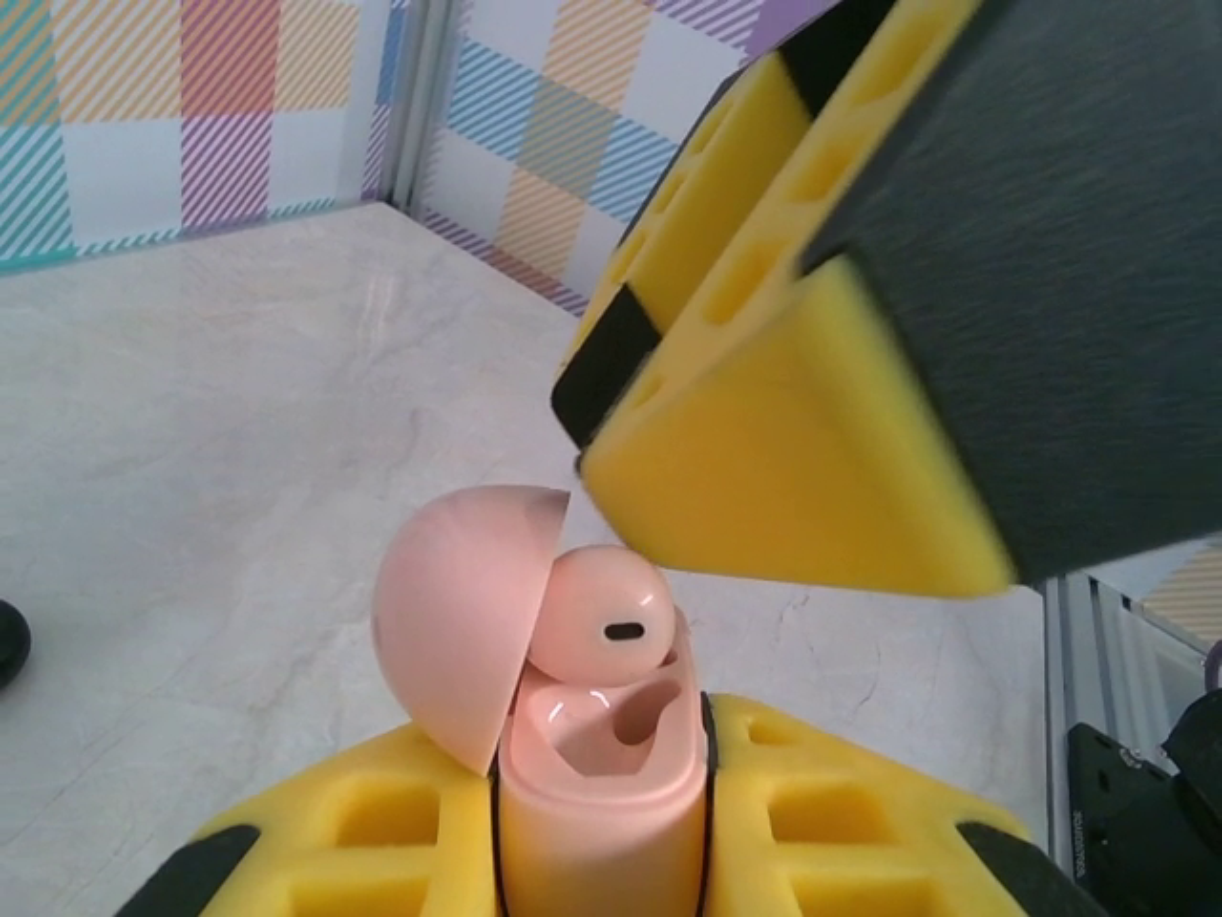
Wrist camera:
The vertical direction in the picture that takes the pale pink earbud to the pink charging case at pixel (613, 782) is down.
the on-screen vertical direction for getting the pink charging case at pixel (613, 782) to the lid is up
